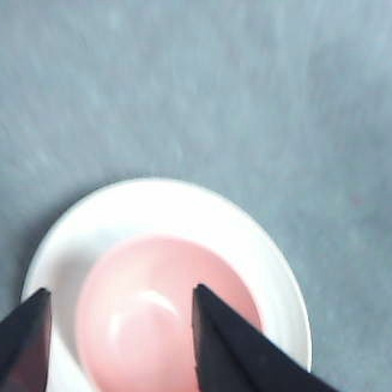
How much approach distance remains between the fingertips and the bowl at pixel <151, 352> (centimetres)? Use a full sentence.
Only counting the approach direction, the bowl at pixel <151, 352> is forward of the fingertip plane by 20.2 cm.
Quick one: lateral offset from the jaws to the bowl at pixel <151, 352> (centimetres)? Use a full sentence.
Laterally, the bowl at pixel <151, 352> lies away from the gripper tips by 1.8 cm to the right.
